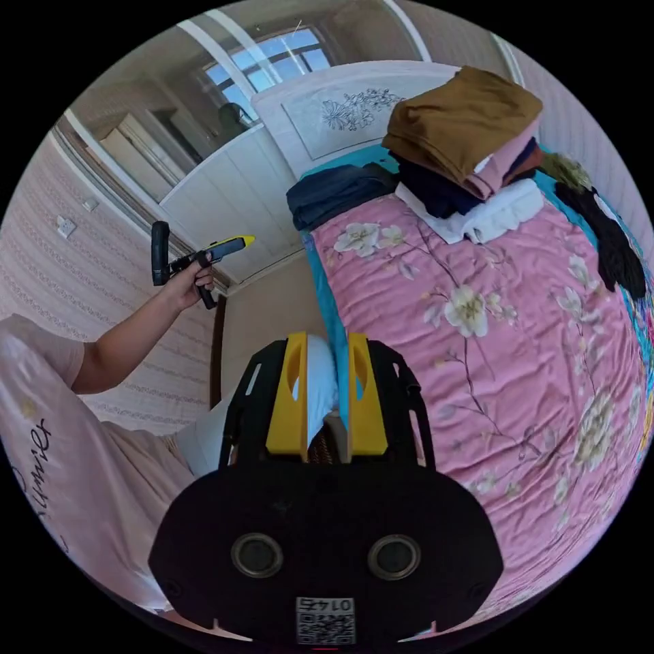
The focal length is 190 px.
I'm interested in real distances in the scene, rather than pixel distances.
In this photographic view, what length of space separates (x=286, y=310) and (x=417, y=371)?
994mm

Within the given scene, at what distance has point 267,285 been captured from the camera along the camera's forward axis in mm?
1302

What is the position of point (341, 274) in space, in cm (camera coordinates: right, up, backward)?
(2.9, 12.9, -39.7)

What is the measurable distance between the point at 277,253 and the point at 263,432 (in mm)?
1356

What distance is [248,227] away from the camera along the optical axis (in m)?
1.00

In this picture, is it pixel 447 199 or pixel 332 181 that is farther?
pixel 332 181

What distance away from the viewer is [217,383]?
117.7cm

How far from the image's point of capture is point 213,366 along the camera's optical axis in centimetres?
118.7

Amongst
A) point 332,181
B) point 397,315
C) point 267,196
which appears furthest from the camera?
point 267,196

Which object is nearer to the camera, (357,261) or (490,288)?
(490,288)

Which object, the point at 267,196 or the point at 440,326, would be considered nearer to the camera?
the point at 440,326

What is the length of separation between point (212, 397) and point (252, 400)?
1333 millimetres

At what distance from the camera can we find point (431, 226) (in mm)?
340

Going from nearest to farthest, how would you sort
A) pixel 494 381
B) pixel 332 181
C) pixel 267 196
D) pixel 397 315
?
1. pixel 494 381
2. pixel 397 315
3. pixel 332 181
4. pixel 267 196

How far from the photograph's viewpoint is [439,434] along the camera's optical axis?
21.8 centimetres

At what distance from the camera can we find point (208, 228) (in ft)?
3.08

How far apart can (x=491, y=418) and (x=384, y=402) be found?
257mm

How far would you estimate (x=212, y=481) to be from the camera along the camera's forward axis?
41 mm

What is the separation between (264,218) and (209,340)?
89.1 centimetres

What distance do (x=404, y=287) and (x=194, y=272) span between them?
390mm

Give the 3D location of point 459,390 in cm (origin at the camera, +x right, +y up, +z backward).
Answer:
(18.8, -7.9, -23.0)

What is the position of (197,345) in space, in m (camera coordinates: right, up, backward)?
(-0.870, -0.065, -1.110)

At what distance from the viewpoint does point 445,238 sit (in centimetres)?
31.6
